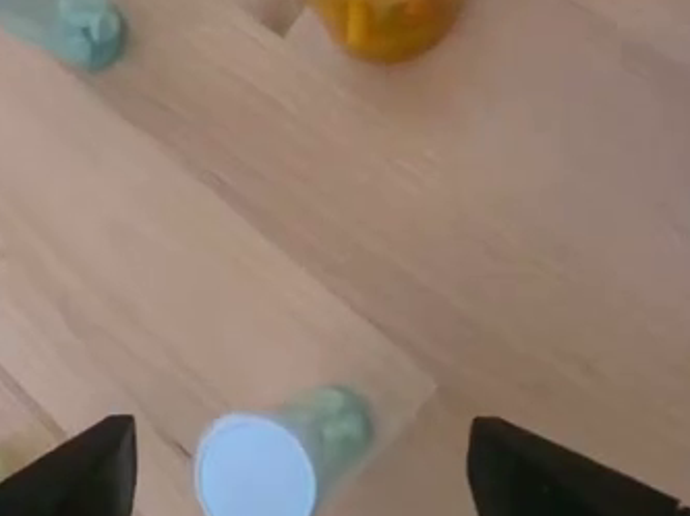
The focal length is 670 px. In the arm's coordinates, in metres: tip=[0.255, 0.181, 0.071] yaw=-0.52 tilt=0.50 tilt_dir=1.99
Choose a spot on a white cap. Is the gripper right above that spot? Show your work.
White cap: at (255, 475)
Going straight down, the gripper lands at: (410, 376)
Error right in the image: about -0.019 m
Error up in the image: about -0.013 m
Image right, in the arm's axes = (cos(yaw), sin(yaw)) = (cos(-0.52), sin(-0.52)) = (0.868, -0.497)
Image up, in the arm's axes = (-sin(yaw), cos(yaw)) = (0.497, 0.868)
Move = error right * image right + error up * image up = -0.019 * (0.868, -0.497) + (-0.013) * (0.497, 0.868) = (-0.023, -0.002) m
New position = tip + move = (0.255, 0.181) + (-0.023, -0.002) = (0.232, 0.179) m
Distance to move = sqrt((-0.023)^2 + (-0.002)^2) = 0.023 m
Lined up (within 0.02 m)? 0.023 >= 0.02, so no
